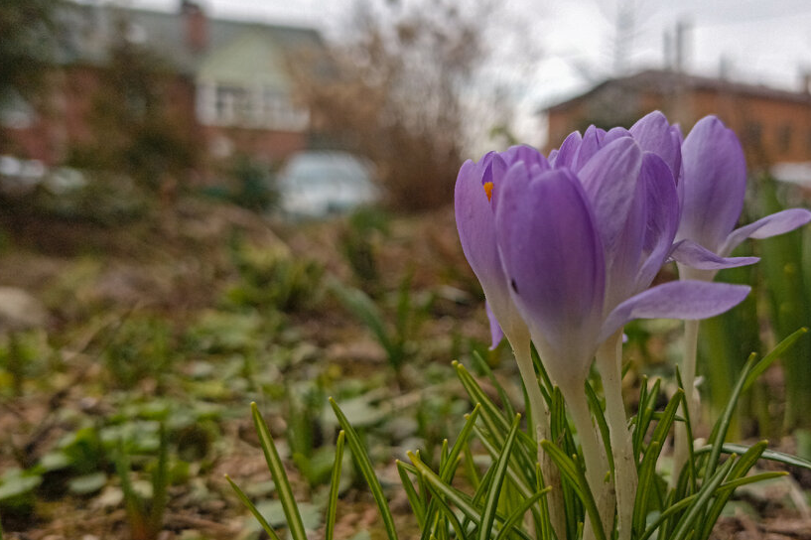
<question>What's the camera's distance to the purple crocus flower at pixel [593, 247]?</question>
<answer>16.2cm</answer>
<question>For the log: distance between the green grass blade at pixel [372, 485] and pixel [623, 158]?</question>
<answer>9.1cm</answer>
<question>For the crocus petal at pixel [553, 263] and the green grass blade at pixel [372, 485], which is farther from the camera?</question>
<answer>the green grass blade</answer>
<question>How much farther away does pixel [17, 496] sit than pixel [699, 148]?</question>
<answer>10.9cm</answer>
